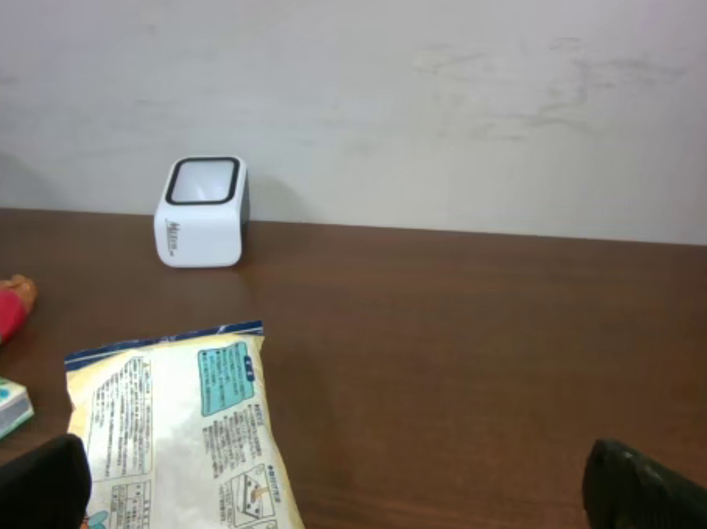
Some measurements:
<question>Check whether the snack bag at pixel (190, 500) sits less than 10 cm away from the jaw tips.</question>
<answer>no</answer>
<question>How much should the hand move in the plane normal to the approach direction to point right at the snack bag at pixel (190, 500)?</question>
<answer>7.3 cm to the left and 13.6 cm down</answer>
